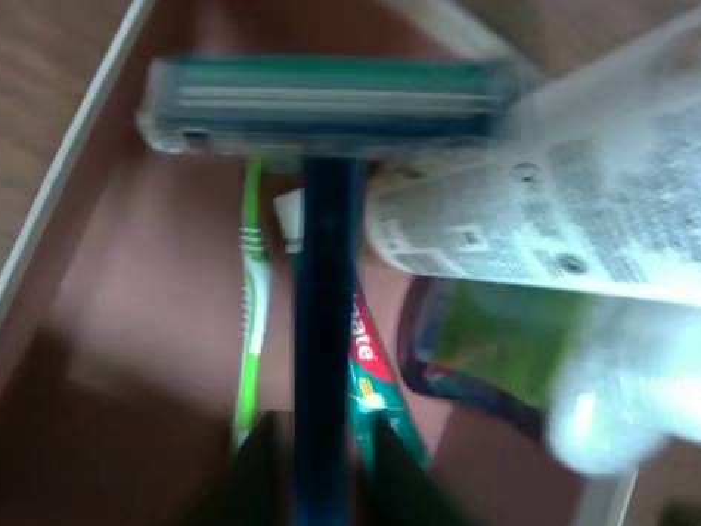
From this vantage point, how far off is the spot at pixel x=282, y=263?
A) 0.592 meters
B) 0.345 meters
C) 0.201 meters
C)

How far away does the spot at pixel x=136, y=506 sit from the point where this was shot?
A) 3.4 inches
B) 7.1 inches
B)

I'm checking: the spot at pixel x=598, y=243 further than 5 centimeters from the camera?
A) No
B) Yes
B)

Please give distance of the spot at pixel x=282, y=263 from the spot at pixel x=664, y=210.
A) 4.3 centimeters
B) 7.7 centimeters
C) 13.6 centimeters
C)

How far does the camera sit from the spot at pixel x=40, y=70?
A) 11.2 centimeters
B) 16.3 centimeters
B)

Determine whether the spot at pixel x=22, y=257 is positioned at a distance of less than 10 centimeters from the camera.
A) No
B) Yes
A)

